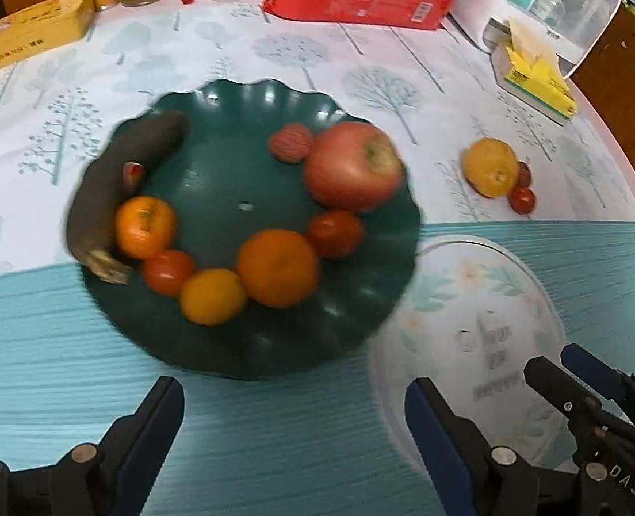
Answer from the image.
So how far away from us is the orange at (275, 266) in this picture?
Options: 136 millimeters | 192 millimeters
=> 192 millimeters
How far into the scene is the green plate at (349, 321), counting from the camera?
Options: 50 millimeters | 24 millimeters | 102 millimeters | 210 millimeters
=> 210 millimeters
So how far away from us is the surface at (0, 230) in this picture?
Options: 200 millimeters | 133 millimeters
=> 200 millimeters
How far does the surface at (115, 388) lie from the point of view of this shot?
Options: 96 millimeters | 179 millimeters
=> 179 millimeters
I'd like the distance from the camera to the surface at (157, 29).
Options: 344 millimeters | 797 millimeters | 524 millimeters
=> 344 millimeters
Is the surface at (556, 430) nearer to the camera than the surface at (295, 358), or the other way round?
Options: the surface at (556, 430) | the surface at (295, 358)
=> the surface at (295, 358)
